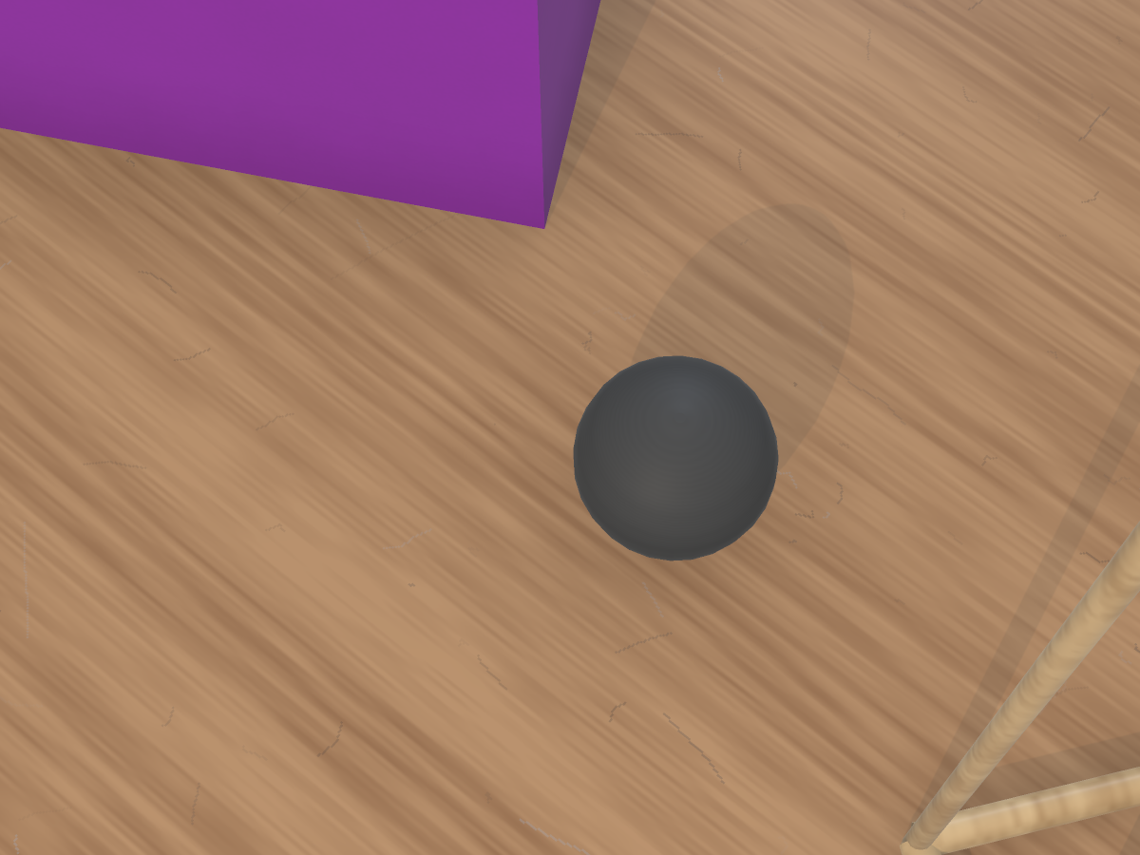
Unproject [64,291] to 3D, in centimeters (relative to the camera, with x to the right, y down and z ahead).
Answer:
(-10.8, -2.9, 42.9)

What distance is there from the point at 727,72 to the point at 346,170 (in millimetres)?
89

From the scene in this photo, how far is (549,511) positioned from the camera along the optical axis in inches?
16.13

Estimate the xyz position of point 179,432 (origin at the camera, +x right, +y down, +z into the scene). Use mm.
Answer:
(-81, 1, 417)

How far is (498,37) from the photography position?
37.0 cm

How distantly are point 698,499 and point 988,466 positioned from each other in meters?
0.073

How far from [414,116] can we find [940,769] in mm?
165

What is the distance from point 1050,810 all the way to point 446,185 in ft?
0.576

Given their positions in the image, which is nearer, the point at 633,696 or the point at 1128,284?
the point at 633,696

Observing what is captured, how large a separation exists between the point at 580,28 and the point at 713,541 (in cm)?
11.9

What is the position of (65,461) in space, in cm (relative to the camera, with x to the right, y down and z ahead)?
(-10.4, 0.7, 41.4)

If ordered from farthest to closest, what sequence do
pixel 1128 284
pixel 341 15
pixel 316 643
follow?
pixel 1128 284, pixel 316 643, pixel 341 15

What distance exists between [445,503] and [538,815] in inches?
2.62

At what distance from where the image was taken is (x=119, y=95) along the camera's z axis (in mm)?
420

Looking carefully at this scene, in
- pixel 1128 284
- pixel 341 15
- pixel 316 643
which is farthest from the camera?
pixel 1128 284

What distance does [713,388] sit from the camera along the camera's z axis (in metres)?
0.379

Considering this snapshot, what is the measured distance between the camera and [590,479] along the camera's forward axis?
1.254ft

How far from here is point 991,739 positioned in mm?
302

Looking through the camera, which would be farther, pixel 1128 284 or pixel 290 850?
pixel 1128 284

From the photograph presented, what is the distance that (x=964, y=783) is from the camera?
1.069 feet

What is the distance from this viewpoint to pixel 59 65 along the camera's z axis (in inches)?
16.29

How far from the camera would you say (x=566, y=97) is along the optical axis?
0.428 meters
